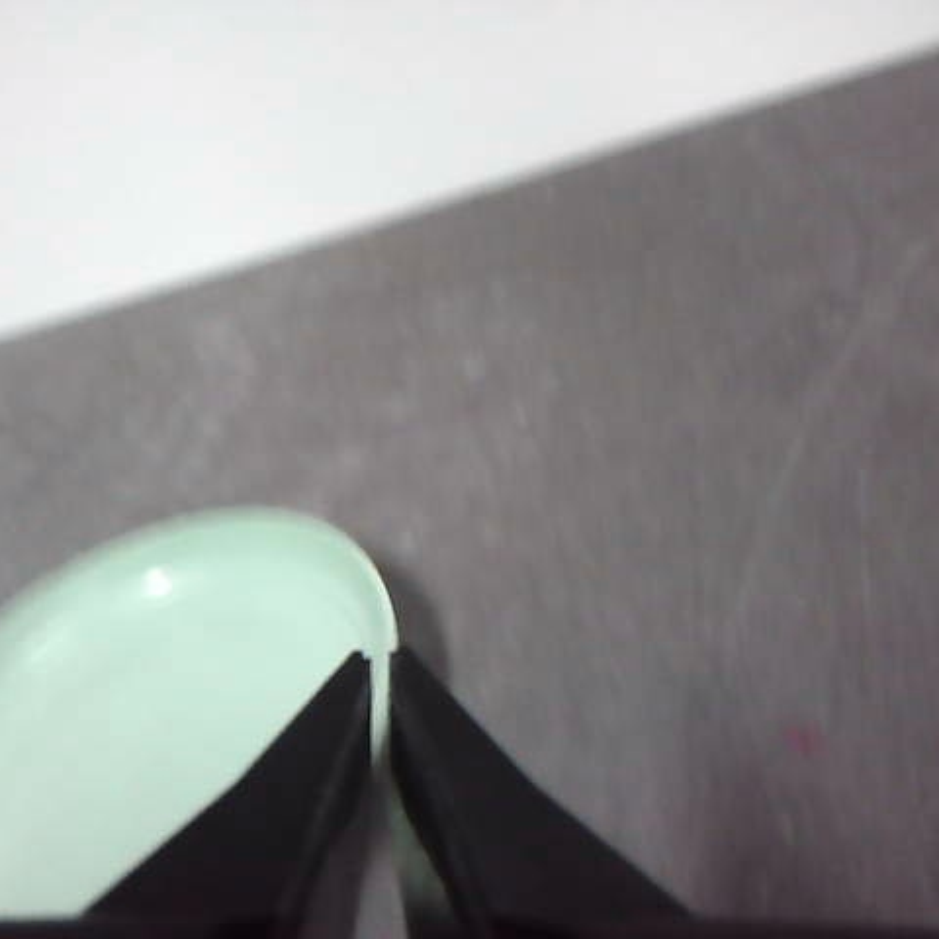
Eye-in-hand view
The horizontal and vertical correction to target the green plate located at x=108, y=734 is 9.9 centimetres to the left and 13.8 centimetres down.
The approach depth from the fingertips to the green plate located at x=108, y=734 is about 16.5 centimetres.
